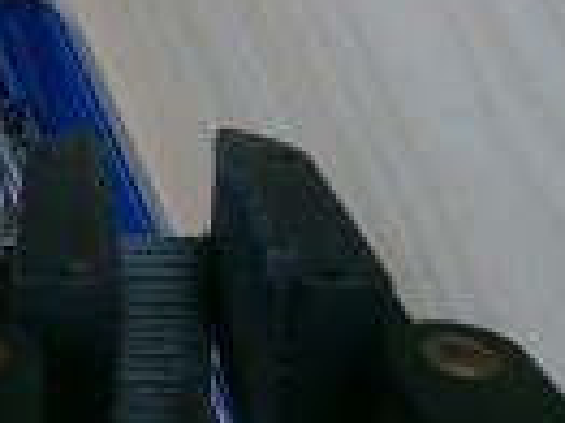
Which is the far one, the surface at x=269, y=187 or the surface at x=325, y=53? Answer in JSON. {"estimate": "surface at x=325, y=53"}
Range to the surface at x=6, y=364? Give it in inches. Answer in JSON. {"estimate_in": 2.7}
How far off is the surface at x=247, y=278 from whoever took this picture? Give it in inches. Answer in JSON. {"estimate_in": 3.4}
